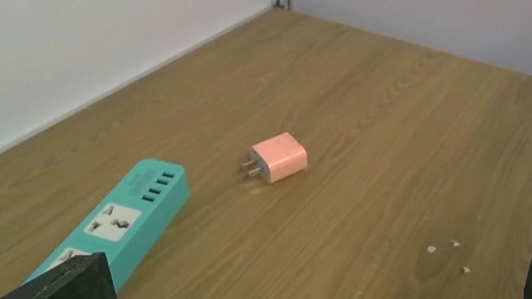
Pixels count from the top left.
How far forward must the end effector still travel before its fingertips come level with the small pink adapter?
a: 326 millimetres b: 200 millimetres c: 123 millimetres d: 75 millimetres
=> a
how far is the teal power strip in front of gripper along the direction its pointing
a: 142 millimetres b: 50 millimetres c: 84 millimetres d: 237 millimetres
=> d
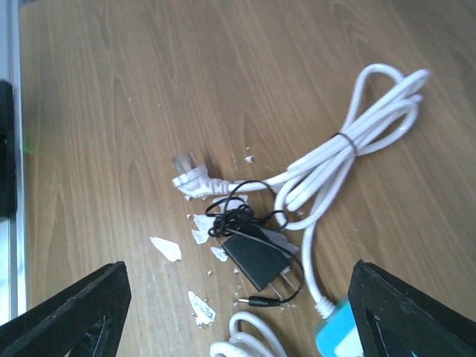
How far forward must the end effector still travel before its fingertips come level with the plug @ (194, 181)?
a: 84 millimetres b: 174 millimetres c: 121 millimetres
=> b
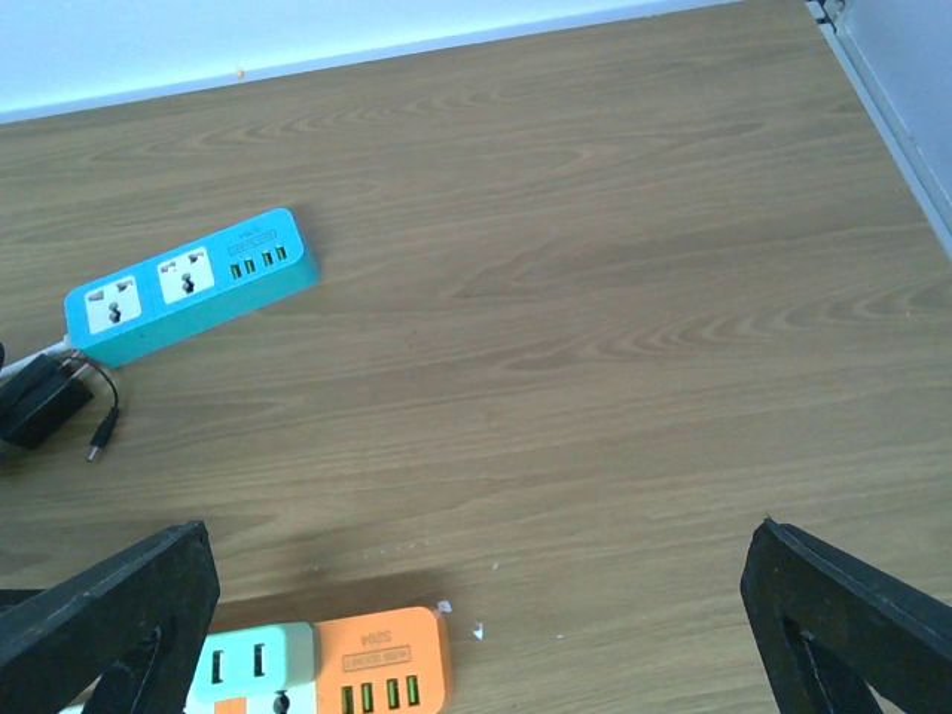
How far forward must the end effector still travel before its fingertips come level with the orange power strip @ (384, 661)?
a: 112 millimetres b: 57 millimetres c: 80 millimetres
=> a
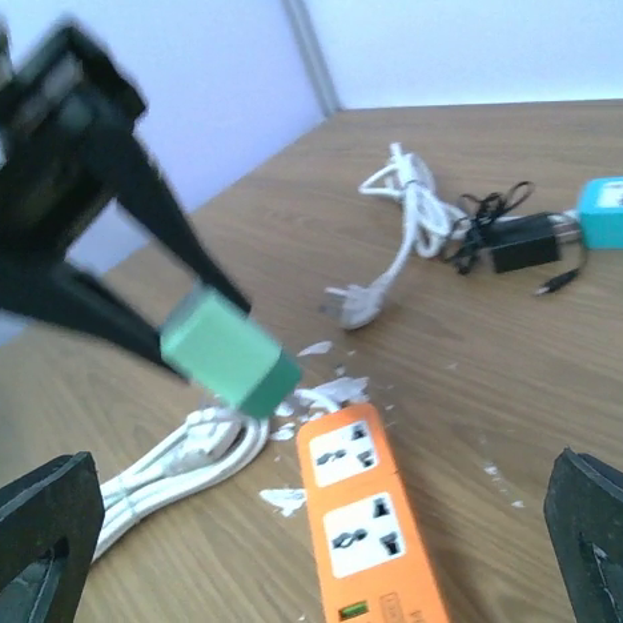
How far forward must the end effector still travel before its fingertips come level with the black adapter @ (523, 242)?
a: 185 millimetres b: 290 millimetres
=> b
